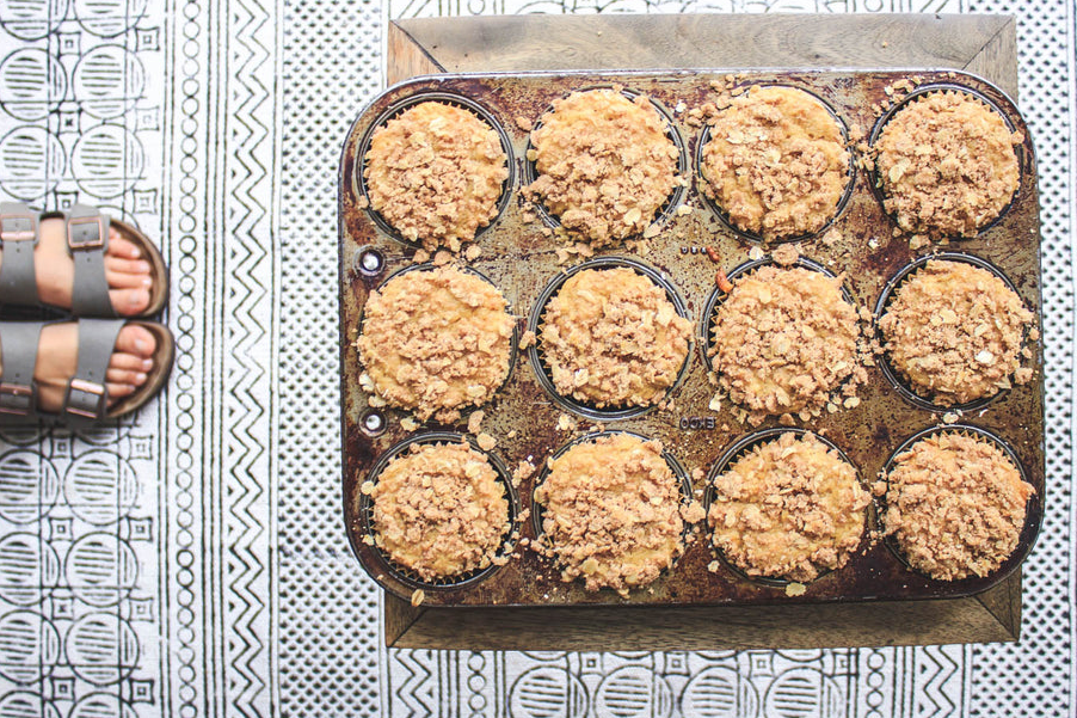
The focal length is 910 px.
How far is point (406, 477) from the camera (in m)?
0.462
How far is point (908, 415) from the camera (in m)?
0.475
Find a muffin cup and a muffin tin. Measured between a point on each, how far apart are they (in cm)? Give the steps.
Muffin cup: pixel (740, 454), depth ≈ 47.7 cm
Muffin tin: pixel (696, 289), depth ≈ 47.3 cm
Gap across the image ≈ 8.9 cm
Depth gap = 47.7 − 47.3 = 0.4 cm
Distance = √(gap across the image² + depth gap²) = √(8.9² + 0.4²) = 8.9 cm
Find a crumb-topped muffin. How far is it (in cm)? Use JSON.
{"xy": [789, 510], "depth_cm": 46.1}
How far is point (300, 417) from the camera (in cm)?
55.3
